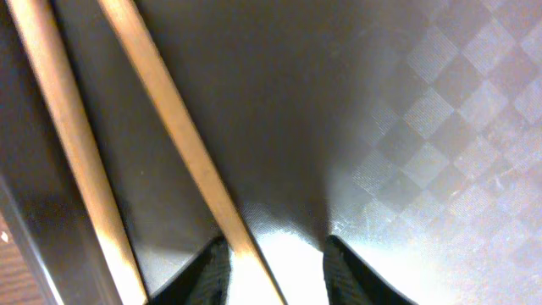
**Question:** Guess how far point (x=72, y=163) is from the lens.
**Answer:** ~7.8 centimetres.

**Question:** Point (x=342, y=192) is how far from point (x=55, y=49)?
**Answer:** ~9.4 centimetres.

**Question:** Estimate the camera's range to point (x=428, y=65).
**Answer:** ~8.3 centimetres.

